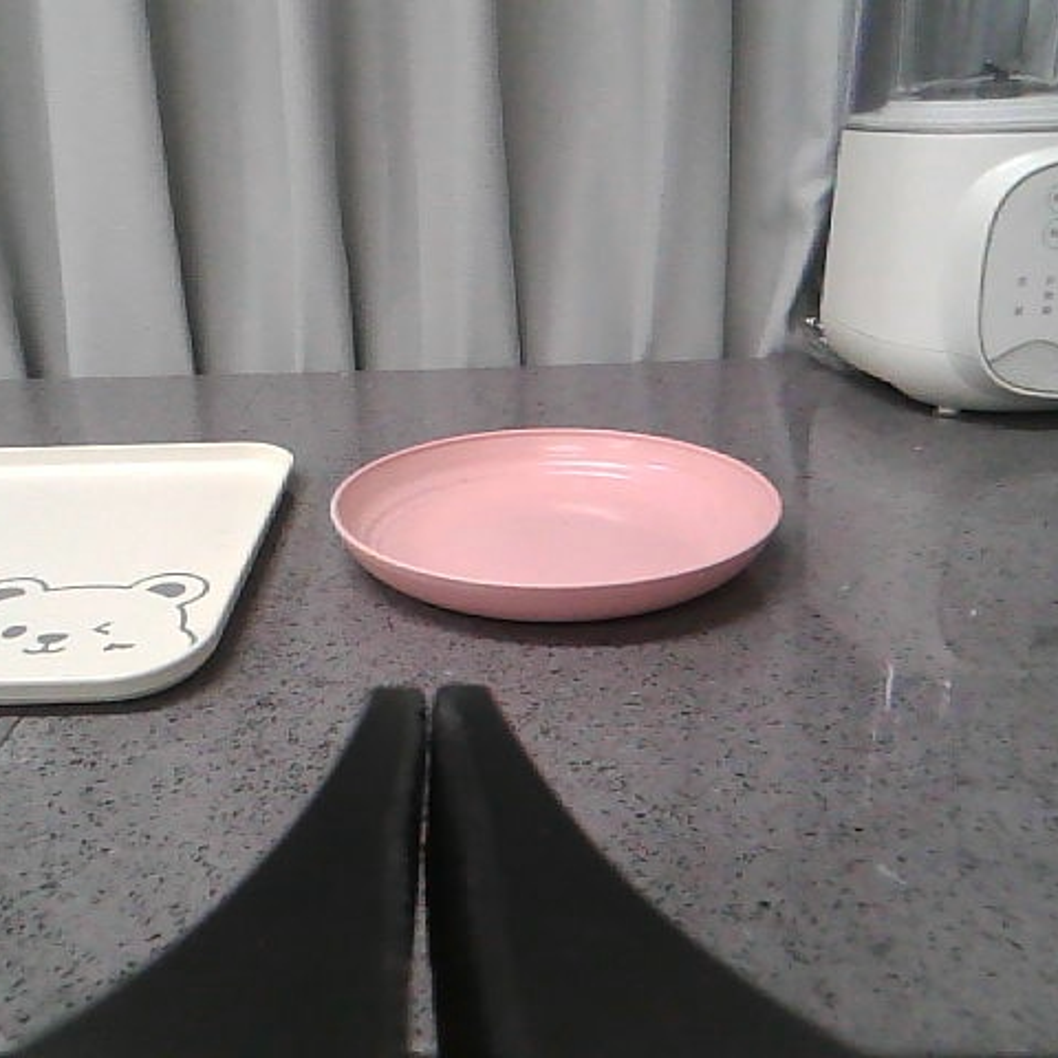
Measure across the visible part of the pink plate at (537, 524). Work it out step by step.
Physical span ≈ 18.8 cm
Edge pixels: (336, 524), (774, 524)
Span in the image = 774 − 336 = 438 px
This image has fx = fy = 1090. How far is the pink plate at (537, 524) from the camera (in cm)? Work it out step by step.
Distance from the camera = focal length × physical span / span in the image = 1090 × 18.8 / 438 = 46.8 cm
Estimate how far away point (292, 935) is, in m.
0.07
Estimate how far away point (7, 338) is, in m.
0.85
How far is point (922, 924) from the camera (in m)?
0.28
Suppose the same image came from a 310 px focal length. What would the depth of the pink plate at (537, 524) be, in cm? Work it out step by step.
Distance from the camera = focal length × physical span / span in the image = 310 × 18.8 / 438 = 13.3 cm
